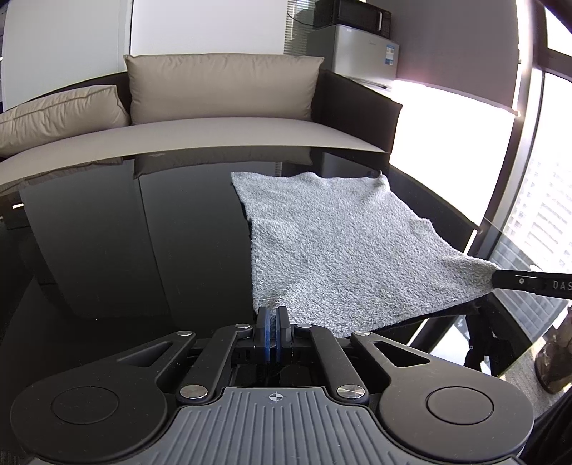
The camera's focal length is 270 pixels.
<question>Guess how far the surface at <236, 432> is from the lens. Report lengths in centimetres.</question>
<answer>4.8 centimetres.</answer>
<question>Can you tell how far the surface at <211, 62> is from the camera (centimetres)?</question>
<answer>101.1 centimetres.</answer>
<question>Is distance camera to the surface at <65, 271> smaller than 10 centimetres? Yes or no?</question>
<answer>No.</answer>
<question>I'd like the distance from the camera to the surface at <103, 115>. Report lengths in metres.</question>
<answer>0.928 metres.</answer>
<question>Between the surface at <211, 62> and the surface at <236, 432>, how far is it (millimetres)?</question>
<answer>1374 millimetres.</answer>
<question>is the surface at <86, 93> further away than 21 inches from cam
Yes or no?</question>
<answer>Yes.</answer>
